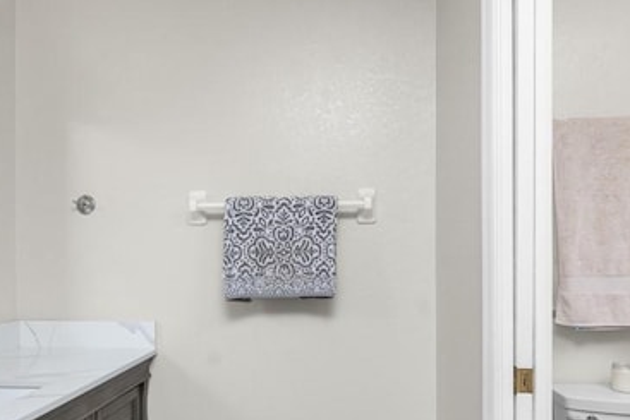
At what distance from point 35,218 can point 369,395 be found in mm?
1433

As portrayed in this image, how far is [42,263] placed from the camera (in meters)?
2.14

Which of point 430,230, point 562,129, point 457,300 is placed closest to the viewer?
point 562,129

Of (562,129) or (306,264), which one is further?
(306,264)

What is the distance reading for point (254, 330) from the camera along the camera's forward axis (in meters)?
2.11

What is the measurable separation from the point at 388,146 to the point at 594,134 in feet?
3.14

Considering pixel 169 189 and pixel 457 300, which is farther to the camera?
pixel 169 189

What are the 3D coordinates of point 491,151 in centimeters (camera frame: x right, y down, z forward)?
(43, -14, 148)

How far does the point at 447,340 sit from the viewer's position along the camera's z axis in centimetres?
192

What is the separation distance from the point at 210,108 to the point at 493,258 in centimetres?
120

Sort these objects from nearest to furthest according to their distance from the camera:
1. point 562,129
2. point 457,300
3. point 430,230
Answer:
1. point 562,129
2. point 457,300
3. point 430,230

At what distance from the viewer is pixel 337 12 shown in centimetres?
220

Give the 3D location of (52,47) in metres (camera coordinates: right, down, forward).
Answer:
(-1.01, -0.62, 2.21)

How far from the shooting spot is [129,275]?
212 centimetres

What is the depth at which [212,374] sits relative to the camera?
209 cm

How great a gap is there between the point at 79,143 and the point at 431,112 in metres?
1.32

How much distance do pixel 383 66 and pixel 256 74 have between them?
46 centimetres

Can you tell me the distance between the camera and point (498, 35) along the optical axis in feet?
4.86

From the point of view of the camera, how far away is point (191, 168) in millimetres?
2153

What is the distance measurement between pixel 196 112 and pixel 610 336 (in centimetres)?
155

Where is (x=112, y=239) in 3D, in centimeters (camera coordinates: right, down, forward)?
(-77, 11, 214)

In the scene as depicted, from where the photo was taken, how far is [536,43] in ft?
4.72
